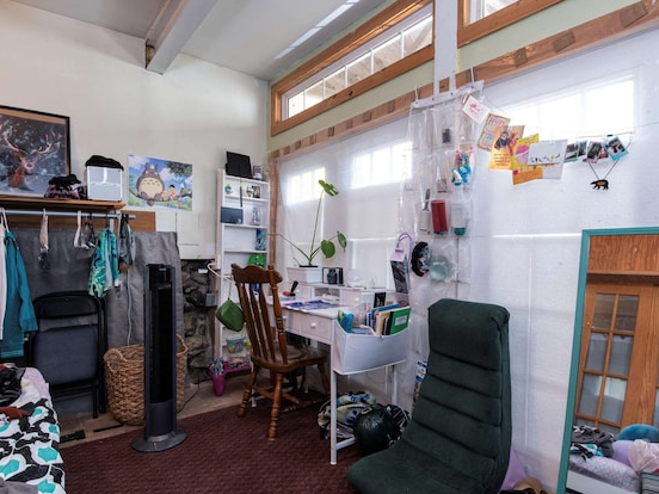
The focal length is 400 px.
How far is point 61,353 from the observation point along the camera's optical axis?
2.80 metres

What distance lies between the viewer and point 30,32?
2.94 metres

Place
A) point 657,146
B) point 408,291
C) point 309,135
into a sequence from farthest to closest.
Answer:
point 309,135 → point 408,291 → point 657,146

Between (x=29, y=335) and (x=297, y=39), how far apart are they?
311 cm

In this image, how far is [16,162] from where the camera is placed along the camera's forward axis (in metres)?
2.85

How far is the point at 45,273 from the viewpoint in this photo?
2.83 meters

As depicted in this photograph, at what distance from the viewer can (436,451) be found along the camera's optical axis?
1.89 metres

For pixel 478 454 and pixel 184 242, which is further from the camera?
pixel 184 242

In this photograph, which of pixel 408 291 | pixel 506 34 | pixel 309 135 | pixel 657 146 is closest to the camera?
pixel 657 146

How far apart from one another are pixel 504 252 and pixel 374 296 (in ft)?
2.83

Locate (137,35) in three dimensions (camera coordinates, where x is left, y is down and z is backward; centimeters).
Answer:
(166, -183, -337)

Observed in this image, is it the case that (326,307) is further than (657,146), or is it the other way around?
(326,307)

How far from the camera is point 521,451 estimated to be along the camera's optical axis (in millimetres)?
2044

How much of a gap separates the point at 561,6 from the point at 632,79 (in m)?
0.52

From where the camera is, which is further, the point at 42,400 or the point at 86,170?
the point at 86,170

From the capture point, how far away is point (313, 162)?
359 cm

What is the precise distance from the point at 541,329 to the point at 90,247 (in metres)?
3.02

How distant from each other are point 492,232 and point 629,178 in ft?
2.12

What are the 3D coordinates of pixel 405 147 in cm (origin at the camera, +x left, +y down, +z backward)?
(-50, -67, -266)

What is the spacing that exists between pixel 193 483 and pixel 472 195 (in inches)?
84.1

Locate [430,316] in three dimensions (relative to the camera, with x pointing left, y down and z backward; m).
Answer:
(-0.53, 0.37, -2.12)

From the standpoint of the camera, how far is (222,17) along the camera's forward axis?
3081 mm

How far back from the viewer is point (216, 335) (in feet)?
12.1
